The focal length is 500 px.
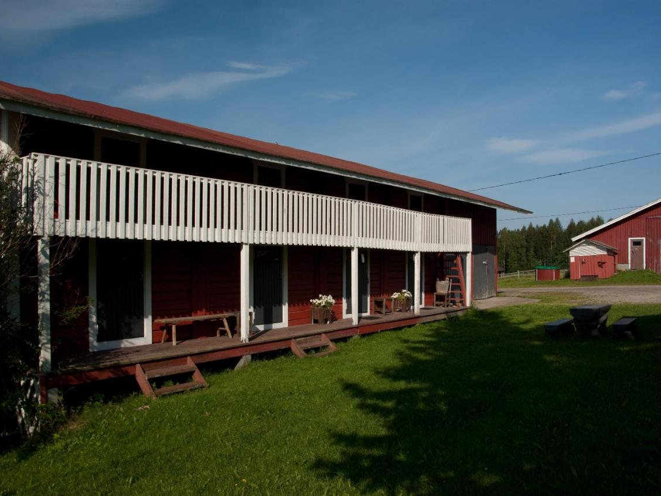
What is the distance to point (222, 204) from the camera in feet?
34.2

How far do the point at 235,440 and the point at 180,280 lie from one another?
5.06 meters

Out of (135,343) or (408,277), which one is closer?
(135,343)

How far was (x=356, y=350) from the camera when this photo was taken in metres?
11.3

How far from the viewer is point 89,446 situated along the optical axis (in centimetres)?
602

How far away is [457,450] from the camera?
17.4 ft

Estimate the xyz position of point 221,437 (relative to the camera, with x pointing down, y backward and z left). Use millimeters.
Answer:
(2301, -6129, 1325)

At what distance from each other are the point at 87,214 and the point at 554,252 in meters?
70.7

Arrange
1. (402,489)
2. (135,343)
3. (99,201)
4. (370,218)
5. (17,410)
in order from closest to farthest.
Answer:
(402,489), (17,410), (99,201), (135,343), (370,218)

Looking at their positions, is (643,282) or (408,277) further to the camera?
(643,282)

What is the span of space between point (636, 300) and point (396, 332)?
36.8ft

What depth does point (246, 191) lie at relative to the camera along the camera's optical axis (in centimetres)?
978

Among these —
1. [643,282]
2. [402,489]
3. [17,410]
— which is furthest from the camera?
[643,282]

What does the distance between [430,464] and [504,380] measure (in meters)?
3.29

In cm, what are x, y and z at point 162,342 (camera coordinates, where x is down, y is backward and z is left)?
(182, -977, 325)

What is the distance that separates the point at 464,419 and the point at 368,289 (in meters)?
9.11

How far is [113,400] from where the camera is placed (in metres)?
7.80

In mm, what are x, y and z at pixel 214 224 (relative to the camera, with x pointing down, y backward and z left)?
(-451, -9641, 2218)

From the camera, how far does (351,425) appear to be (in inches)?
250

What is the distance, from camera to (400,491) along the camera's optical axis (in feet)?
14.9

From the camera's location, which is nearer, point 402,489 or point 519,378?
point 402,489

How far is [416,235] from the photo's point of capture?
47.7 feet

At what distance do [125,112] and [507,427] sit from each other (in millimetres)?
10020
